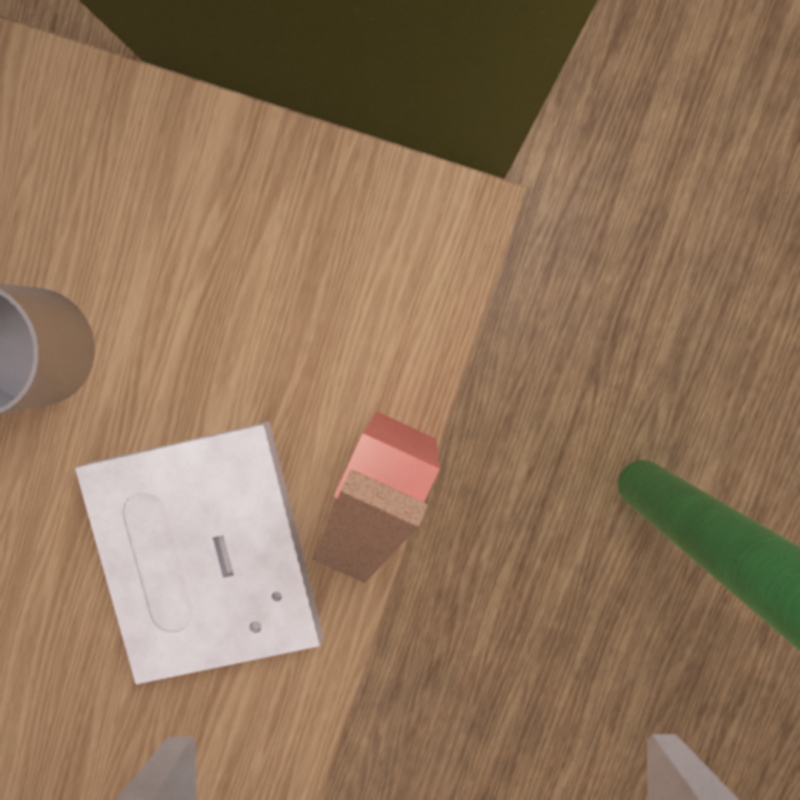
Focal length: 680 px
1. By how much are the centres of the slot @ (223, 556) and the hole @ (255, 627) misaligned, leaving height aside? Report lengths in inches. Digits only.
2.4
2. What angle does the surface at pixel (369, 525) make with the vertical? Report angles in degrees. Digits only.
32
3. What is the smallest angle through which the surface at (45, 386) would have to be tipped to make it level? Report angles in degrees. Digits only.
90
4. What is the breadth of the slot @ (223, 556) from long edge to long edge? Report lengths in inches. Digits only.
0.4
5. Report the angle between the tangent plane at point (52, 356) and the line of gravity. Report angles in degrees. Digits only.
0
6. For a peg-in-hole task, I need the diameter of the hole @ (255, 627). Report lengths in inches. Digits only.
0.4
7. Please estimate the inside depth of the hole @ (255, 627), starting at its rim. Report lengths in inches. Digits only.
0.3
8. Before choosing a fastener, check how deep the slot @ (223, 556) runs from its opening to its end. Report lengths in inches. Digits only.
0.5
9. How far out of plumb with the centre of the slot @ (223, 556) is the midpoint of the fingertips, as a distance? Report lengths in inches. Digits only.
7.4
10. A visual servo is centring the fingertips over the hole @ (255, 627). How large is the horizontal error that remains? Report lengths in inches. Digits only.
8.2
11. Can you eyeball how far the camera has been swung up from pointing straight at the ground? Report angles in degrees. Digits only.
6
